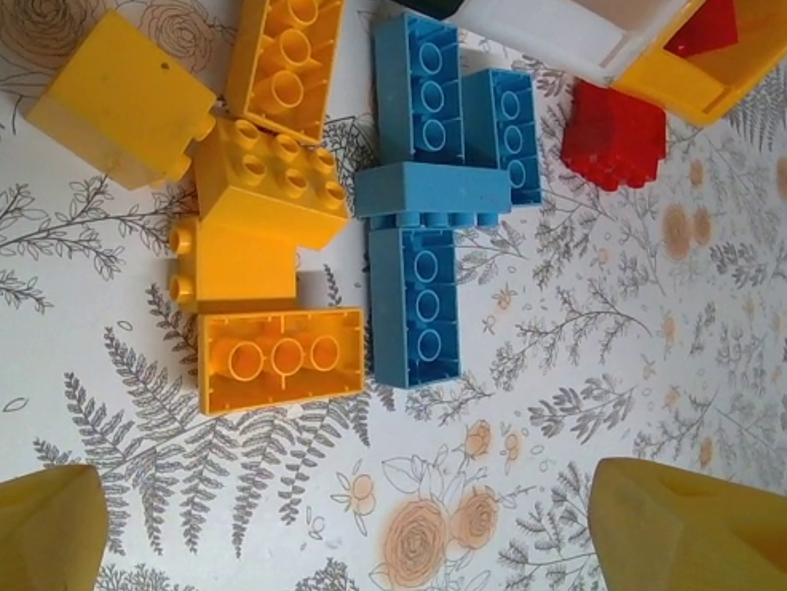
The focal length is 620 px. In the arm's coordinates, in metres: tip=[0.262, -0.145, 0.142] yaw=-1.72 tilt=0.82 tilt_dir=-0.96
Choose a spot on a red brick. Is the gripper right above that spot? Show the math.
Red brick: pixel (613, 138)
Spot straight below the gripper: (97, 397)
Offset right in the image ≈ 0.253 m
Offset up in the image ≈ 0.116 m
Image right, in the arm's axes = (cos(yaw), sin(yaw)) = (cos(-1.72), sin(-1.72)) = (-0.149, -0.989)
Image up, in the arm's axes = (-sin(yaw), cos(yaw)) = (0.989, -0.149)
Move = offset right × image right + offset up × image up = 0.253 × (-0.149, -0.989) + 0.116 × (0.989, -0.149) = (0.077, -0.268) m
New position = tip + move = (0.262, -0.145) + (0.077, -0.268) = (0.339, -0.413) m
Distance to move = √(0.077² + (-0.268)²) = 0.279 m
Lined up (within 0.02 m)? 0.279 ≥ 0.02, so no
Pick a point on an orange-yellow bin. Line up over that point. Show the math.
Orange-yellow bin: pixel (730, 45)
Spot straight below the gripper: (97, 397)
Offset right in the image ≈ 0.329 m
Offset up in the image ≈ 0.175 m
Image right, in the arm's axes = (cos(yaw), sin(yaw)) = (cos(-1.72), sin(-1.72)) = (-0.149, -0.989)
Image up, in the arm's axes = (-sin(yaw), cos(yaw)) = (0.989, -0.149)
Move = offset right × image right + offset up × image up = 0.329 × (-0.149, -0.989) + 0.175 × (0.989, -0.149) = (0.124, -0.351) m
New position = tip + move = (0.262, -0.145) + (0.124, -0.351) = (0.386, -0.496) m
Distance to move = √(0.124² + (-0.351)²) = 0.372 m
Lined up already (within 0.02 m)? 0.372 ≥ 0.02, so no
